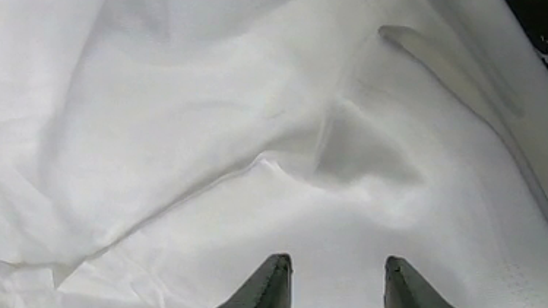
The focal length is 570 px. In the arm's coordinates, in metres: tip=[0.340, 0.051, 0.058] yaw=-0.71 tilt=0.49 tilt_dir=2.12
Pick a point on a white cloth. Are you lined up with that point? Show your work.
White cloth: at (139, 92)
Spot straight below the gripper: (386, 193)
Error right in the picture ≈ -0.088 m
Error up in the picture ≈ 0.012 m
Picture right, in the arm's axes = (cos(yaw), sin(yaw)) = (cos(-0.71), sin(-0.71)) = (0.758, -0.652)
Picture up, in the arm's axes = (-sin(yaw), cos(yaw)) = (0.652, 0.758)
Move = error right · picture right + error up · picture up = -0.088 · (0.758, -0.652) + 0.012 · (0.652, 0.758) = (-0.059, 0.066) m
Target = tip + move = (0.340, 0.051) + (-0.059, 0.066) = (0.281, 0.117) m
Distance to move = √((-0.059)² + 0.066²) = 0.089 m
Lined up (within 0.02 m)? 0.089 ≥ 0.02, so no
